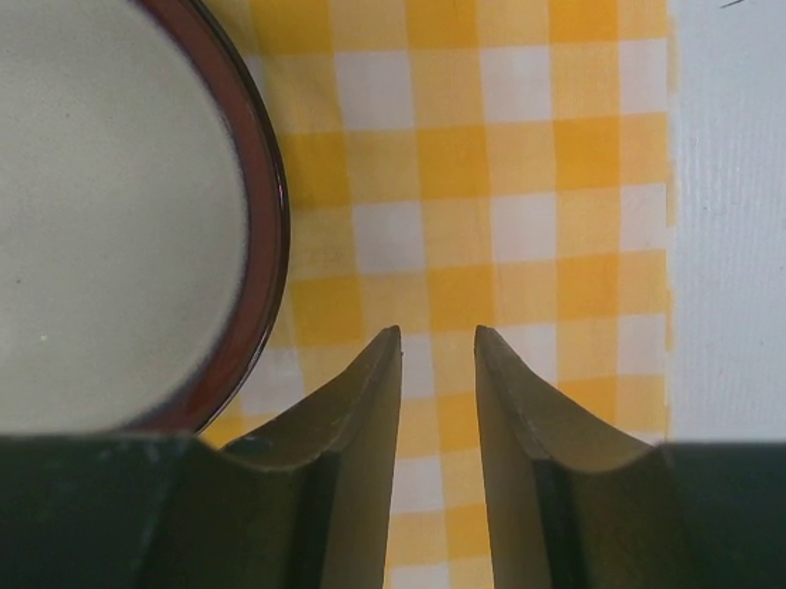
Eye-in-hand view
1. Relative to the gripper, how far over to the left or right is the cloth near (x=463, y=82) in cm? Answer in a sentence.
With respect to the gripper tips, the lateral displacement of the cloth near (x=463, y=82) is 0.9 centimeters right.
2. How far is the cloth near (x=463, y=82) beyond where the jaws currently end, along the gripper axis in cm? Answer in a sentence.
The axial distance from the jaws to the cloth near (x=463, y=82) is 9.2 centimeters.
